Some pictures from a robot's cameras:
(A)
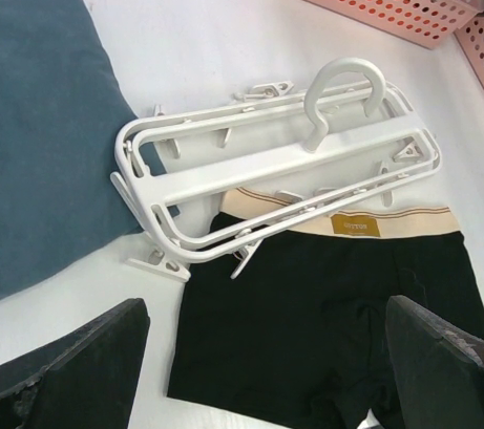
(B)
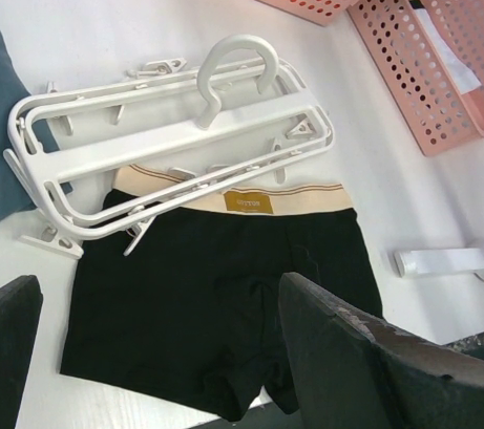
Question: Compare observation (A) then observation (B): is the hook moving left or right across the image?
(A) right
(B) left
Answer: B

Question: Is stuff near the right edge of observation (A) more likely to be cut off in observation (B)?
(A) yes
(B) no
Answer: B

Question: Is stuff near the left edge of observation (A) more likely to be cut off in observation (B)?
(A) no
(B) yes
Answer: B

